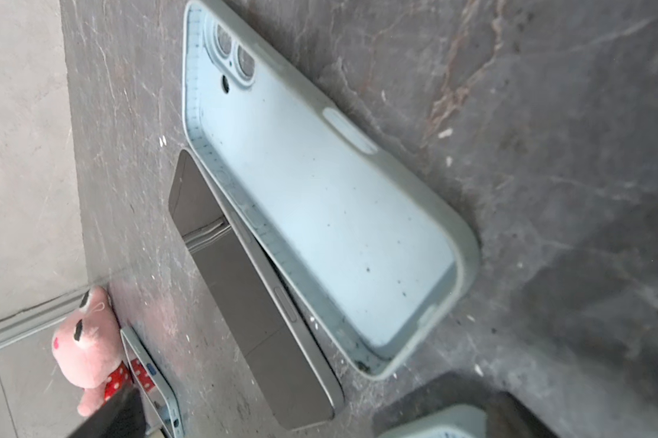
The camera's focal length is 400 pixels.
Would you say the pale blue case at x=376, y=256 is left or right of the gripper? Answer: Right.
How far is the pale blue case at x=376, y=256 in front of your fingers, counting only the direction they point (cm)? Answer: 5.1 cm.
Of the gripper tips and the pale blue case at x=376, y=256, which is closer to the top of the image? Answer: The pale blue case at x=376, y=256.
